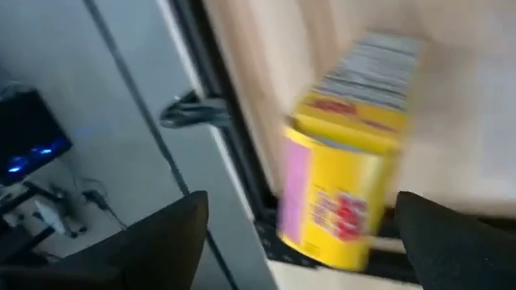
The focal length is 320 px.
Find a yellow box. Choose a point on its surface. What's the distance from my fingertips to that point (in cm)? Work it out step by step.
Where the fingertips would meet: pixel (306, 207), depth ~ 11.0 cm
Yellow box: pixel (343, 133), depth ~ 10.9 cm
Forward = object depth - fingertip depth = 10.9 - 11.0 = -0.1 cm
Right of the fingertips ~ 1.3 cm
Down from the fingertips ~ -2.6 cm
Straight-line distance = sqrt(forward**2 + right**2 + down**2) = sqrt((-0.1)**2 + 1.3**2 + (-2.6)**2) = 2.9 cm
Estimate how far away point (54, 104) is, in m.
2.14
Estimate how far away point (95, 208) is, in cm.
280.8
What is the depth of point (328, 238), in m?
0.13
